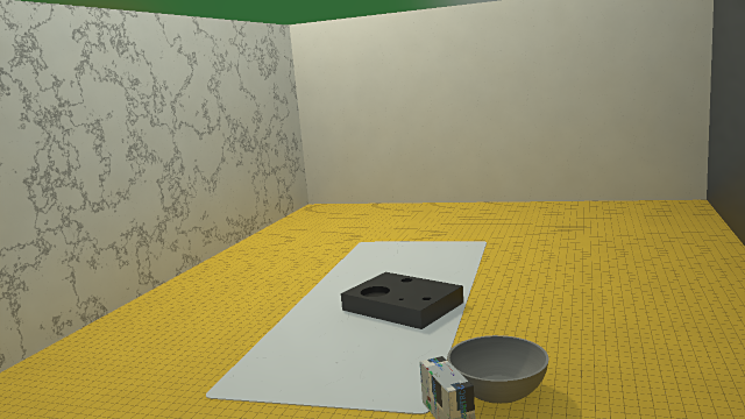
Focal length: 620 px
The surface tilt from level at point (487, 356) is 59 deg.
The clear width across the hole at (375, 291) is 49 millimeters.
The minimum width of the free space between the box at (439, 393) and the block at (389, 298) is 195 millimeters.
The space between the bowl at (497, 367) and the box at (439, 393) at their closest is 4 millimeters.
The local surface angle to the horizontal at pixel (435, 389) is 89 deg.
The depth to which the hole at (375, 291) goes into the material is 11 millimeters.
